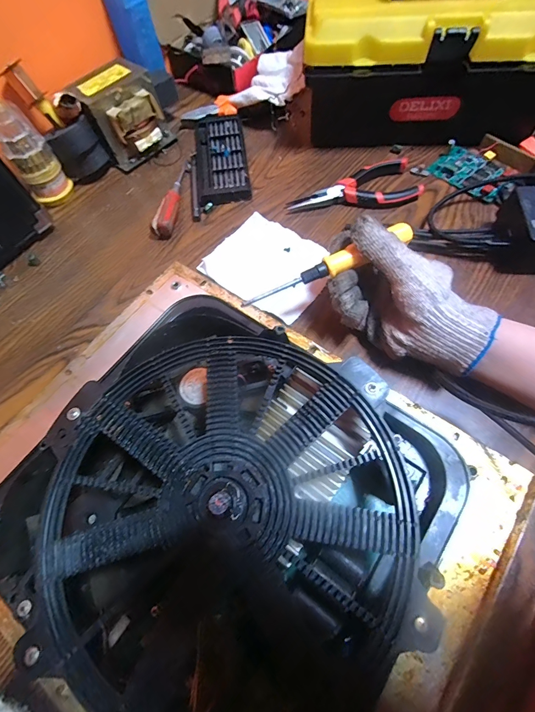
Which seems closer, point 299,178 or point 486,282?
point 486,282

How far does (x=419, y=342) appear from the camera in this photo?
0.921ft

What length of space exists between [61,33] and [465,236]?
0.789 metres

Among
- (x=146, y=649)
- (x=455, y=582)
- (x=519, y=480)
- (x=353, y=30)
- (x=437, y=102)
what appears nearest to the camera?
(x=146, y=649)

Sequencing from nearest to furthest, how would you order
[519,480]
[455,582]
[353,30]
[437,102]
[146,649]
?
[146,649]
[455,582]
[519,480]
[353,30]
[437,102]

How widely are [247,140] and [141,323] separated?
306 millimetres

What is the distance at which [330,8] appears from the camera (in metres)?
0.354

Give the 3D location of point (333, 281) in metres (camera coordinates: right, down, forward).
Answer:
(0.057, -0.064, 0.294)

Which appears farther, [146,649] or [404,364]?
[404,364]

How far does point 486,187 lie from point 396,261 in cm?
22.6

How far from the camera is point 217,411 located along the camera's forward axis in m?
0.242

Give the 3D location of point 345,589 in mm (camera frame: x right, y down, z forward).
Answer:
(51, 153, 221)

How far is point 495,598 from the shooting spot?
236 mm

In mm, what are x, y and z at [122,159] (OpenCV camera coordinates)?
(-196, -266, 460)

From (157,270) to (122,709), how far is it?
0.358m

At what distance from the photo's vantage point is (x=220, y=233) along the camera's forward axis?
40.6cm

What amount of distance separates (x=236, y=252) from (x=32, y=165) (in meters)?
0.257

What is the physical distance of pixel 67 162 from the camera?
0.426 meters

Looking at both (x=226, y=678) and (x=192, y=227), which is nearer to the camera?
(x=226, y=678)

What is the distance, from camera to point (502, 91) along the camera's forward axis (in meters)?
0.376

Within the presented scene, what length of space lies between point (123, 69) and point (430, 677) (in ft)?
2.178

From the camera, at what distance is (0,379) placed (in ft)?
1.112

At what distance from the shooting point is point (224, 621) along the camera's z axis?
0.792ft
